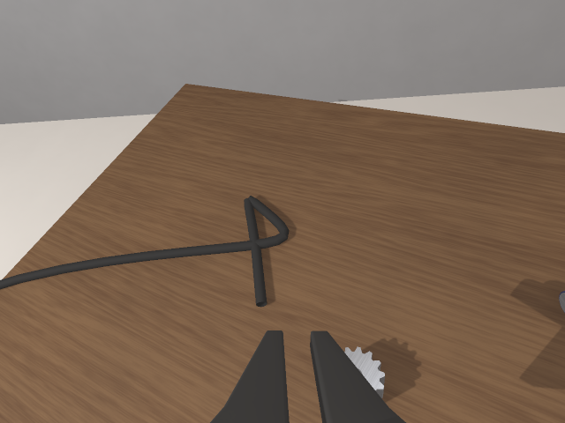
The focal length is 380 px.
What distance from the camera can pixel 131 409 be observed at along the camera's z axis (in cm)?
20.1

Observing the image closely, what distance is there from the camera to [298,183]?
0.920ft

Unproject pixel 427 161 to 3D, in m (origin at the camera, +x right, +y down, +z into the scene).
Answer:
(0.101, -0.035, 0.272)

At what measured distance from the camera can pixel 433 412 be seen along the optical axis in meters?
0.178

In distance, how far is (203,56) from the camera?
631mm

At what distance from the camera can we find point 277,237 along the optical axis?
246 millimetres

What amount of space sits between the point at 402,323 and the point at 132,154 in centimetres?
26.4

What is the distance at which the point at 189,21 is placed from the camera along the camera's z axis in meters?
0.585

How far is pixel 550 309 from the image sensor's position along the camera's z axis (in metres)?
0.198

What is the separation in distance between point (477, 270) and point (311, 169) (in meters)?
0.129

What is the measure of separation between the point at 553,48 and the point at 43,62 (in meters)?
0.835

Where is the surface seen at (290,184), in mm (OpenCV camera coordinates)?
(5, -20, 281)

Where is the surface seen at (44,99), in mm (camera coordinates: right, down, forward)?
(-491, -232, 759)

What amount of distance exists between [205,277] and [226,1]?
46.9 cm

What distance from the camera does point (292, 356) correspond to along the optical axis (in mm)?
204

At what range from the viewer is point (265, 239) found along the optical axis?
0.247m
